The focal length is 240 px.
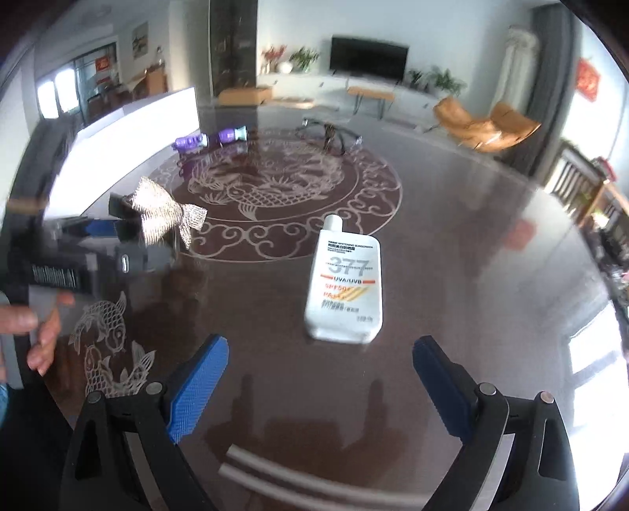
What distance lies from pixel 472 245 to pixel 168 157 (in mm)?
482

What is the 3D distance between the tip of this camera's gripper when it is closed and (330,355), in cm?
3.0

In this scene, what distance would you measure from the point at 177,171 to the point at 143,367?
28.8 cm

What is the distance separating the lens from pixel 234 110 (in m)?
0.522

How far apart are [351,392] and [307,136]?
401 millimetres

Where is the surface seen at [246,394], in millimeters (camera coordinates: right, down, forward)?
(-44, 76, 131)

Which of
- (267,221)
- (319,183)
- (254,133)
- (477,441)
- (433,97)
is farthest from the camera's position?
(433,97)

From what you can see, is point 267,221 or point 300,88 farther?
point 300,88

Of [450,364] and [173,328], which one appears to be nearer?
[450,364]

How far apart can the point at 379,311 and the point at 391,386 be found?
0.051m

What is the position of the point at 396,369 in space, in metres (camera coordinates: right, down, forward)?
(0.052, 0.066, 0.146)

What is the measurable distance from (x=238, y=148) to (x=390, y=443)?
41.7cm

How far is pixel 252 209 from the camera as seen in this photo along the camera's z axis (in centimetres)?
24.1

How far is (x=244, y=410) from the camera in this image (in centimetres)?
12.4

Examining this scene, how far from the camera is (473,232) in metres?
0.245

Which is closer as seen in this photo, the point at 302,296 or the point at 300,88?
the point at 302,296

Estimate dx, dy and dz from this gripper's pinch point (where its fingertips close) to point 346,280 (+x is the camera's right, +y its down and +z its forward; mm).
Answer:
(19, -29, 37)

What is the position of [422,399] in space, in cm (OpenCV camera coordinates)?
(6.8, 8.5, 13.3)

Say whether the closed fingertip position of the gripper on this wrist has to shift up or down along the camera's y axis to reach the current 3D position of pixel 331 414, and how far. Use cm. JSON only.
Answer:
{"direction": "down", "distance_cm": 5.0}

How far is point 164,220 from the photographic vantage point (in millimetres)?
149

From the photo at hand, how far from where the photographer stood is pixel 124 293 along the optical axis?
0.165m

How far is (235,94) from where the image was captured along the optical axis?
2261 millimetres

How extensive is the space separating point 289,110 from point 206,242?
48.4cm

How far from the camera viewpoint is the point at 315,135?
0.392m

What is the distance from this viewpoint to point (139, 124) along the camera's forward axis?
282mm

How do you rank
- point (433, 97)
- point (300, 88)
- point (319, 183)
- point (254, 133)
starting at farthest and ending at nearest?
point (300, 88)
point (433, 97)
point (254, 133)
point (319, 183)

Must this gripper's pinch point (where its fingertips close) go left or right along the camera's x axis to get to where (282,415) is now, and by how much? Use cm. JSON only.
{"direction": "left", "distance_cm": 2.2}
